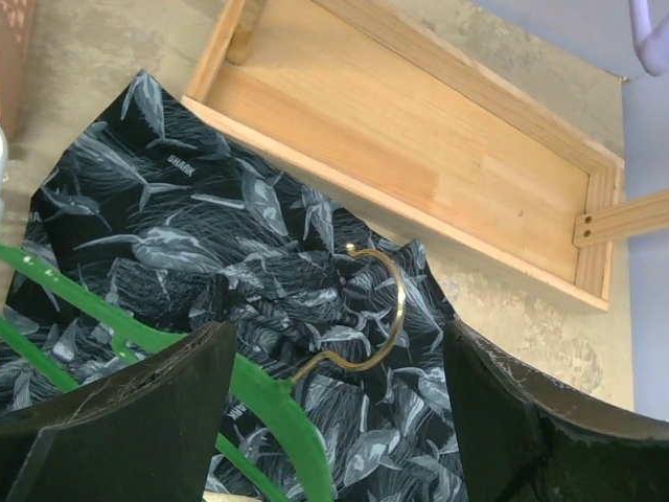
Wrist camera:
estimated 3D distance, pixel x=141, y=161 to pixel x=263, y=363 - 22.3 centimetres
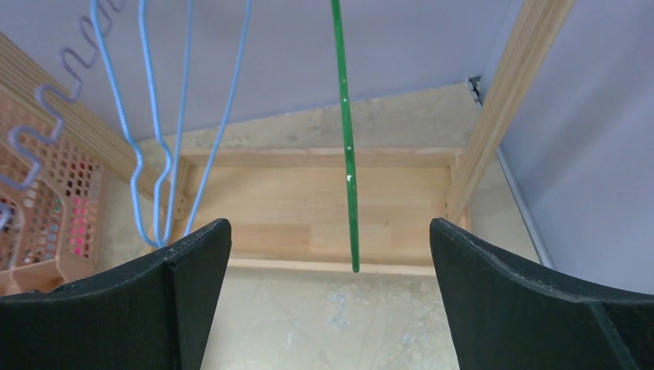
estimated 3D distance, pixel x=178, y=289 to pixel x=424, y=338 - 51.4 centimetres
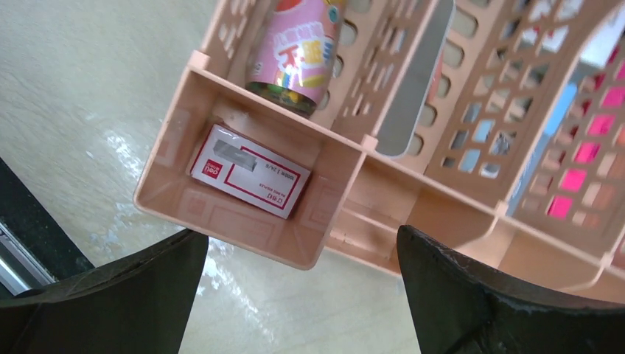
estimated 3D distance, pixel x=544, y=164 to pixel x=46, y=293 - 29.3 centimetres
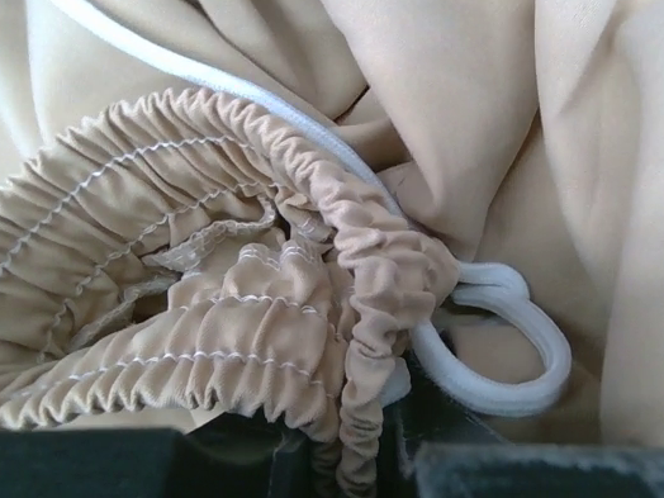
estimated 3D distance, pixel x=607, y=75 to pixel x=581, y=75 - 0.5 centimetres
